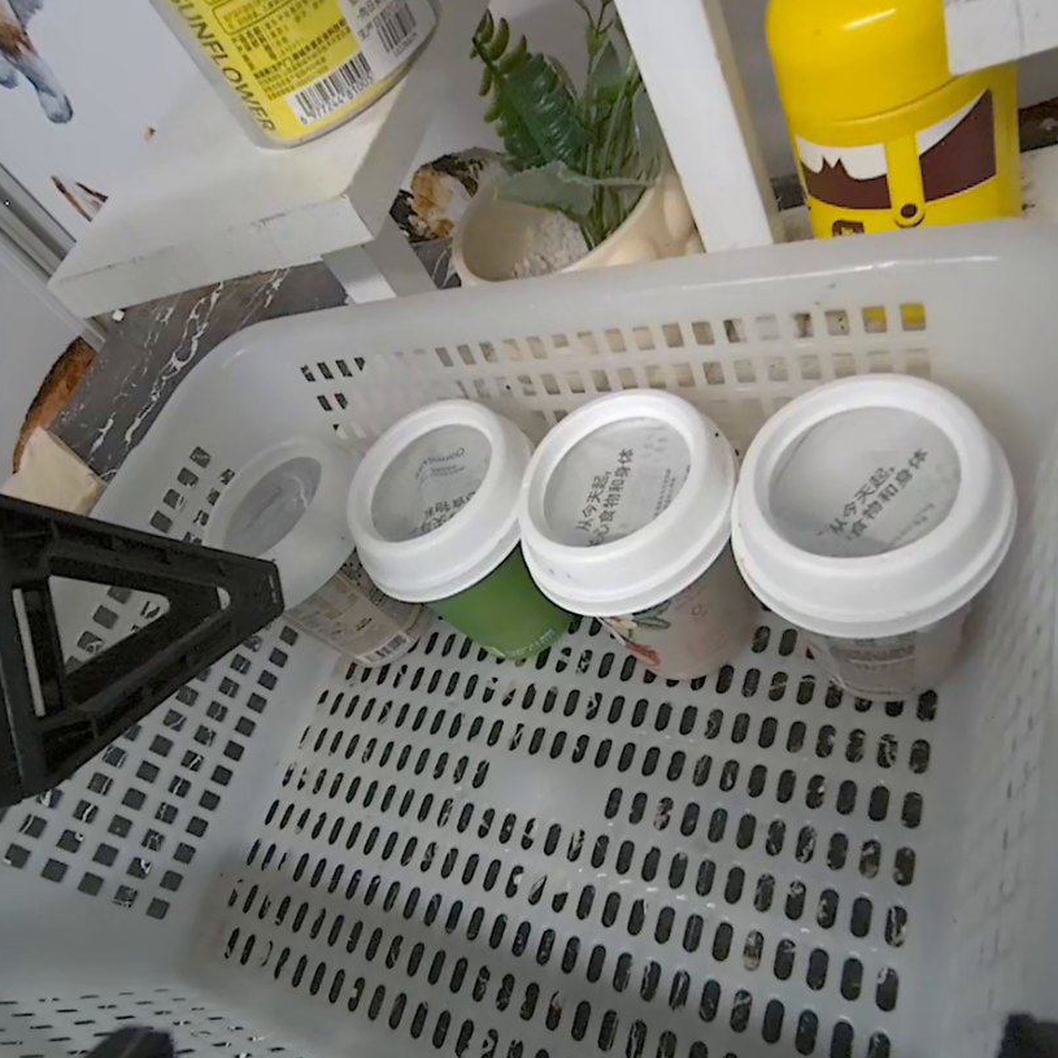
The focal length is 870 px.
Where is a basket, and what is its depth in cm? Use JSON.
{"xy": [587, 953], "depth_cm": 27.6}
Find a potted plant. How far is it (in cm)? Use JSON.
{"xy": [587, 200], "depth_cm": 32.8}
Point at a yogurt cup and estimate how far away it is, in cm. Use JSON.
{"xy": [873, 509], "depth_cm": 23.7}
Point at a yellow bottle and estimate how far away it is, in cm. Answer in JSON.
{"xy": [898, 125], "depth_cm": 27.2}
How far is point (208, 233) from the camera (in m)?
0.29
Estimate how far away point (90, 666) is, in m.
0.24
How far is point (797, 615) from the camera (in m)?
0.23
